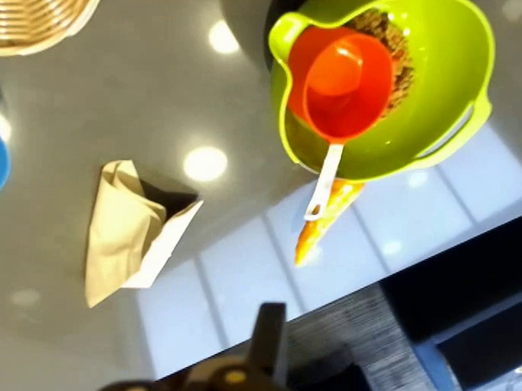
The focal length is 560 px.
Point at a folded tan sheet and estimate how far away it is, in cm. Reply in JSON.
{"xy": [118, 236], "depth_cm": 56.3}
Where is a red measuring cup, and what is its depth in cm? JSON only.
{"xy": [347, 83], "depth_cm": 49.1}
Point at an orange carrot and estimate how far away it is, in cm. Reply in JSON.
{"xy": [311, 239], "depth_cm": 65.9}
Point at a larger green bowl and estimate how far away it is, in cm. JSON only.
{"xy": [451, 91], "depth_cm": 50.9}
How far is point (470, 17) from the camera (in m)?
0.447
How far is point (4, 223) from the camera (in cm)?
51.5
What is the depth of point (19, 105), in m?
0.433
